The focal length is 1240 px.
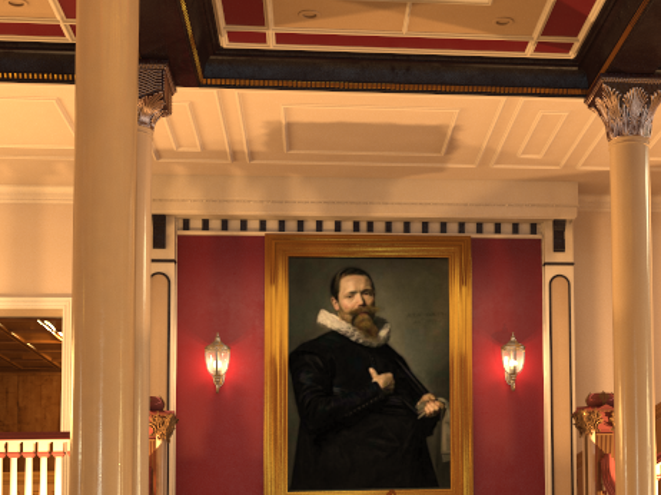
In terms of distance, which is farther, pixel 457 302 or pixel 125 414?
pixel 457 302

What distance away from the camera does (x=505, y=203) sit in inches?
608

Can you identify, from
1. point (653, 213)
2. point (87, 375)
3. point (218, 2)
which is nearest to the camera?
point (87, 375)

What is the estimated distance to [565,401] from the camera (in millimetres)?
15152

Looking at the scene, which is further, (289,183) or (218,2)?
(289,183)

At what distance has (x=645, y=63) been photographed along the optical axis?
1062cm

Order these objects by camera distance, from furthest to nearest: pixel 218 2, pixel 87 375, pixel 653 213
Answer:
pixel 653 213 → pixel 218 2 → pixel 87 375

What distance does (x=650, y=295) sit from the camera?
10615 millimetres

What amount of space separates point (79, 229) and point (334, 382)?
8201mm

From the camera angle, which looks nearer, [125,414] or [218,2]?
[125,414]

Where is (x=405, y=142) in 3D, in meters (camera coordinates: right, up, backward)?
(0.83, 1.14, -14.12)

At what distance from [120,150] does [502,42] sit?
4.63 meters

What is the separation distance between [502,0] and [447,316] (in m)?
5.93

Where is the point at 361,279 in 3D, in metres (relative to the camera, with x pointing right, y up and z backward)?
(0.39, -0.40, -15.57)

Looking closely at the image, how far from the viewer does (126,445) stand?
7.14 metres

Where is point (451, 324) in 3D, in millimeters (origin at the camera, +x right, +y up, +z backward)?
(1506, -939, -15445)

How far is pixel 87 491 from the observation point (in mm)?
7007

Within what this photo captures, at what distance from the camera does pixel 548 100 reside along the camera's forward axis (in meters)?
12.8

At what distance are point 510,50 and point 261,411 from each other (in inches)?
233

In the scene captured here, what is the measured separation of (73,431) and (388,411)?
839 cm

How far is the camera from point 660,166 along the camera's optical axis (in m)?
14.8

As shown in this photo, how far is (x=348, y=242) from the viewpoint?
15623 mm

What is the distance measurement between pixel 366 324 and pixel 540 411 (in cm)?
242
